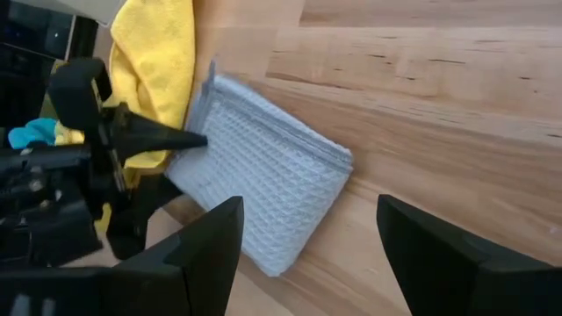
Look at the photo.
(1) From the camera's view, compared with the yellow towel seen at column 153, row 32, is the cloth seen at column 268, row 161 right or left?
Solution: Right
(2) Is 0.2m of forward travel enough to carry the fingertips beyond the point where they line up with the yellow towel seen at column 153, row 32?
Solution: No
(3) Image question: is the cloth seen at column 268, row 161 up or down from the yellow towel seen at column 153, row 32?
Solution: Down
